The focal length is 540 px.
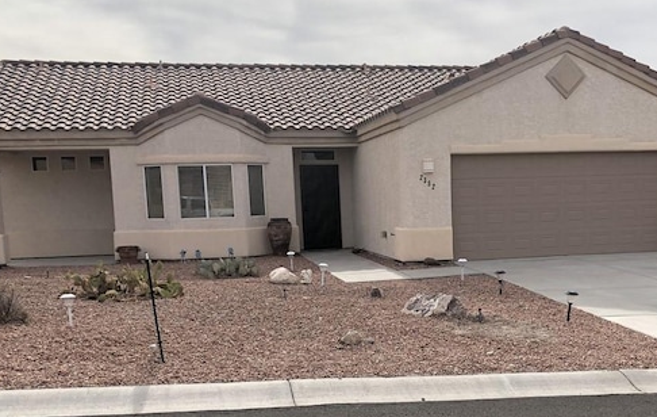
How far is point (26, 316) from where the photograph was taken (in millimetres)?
7163

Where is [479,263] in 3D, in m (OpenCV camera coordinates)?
(3.43, 1.25, 12.19)

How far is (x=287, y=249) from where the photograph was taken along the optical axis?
569 inches

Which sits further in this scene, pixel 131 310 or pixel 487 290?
pixel 487 290

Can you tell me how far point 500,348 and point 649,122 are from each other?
9.69 meters

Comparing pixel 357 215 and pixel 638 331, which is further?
pixel 357 215

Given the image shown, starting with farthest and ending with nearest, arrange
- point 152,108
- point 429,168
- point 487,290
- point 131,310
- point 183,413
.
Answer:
1. point 152,108
2. point 429,168
3. point 487,290
4. point 131,310
5. point 183,413

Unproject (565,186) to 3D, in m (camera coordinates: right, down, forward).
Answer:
(5.68, -0.53, 12.83)

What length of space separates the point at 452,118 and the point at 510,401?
8.38 meters

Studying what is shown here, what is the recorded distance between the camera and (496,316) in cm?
752

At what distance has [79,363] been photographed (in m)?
5.40

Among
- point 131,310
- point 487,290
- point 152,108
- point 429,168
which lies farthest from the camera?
point 152,108

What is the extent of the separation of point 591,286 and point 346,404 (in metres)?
6.65

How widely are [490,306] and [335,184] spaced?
827cm

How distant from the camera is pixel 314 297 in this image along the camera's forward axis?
28.9 feet

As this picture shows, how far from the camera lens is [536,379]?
5095 mm

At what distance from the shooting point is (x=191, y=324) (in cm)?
707

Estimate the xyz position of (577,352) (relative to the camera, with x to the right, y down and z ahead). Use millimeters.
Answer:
(2733, 1578, 5846)

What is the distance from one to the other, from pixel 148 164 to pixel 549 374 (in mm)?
11259

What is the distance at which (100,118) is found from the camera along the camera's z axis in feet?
46.7

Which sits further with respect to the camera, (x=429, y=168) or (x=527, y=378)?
(x=429, y=168)

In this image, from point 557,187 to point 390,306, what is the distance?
22.3 ft

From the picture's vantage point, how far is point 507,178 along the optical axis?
12.6 m
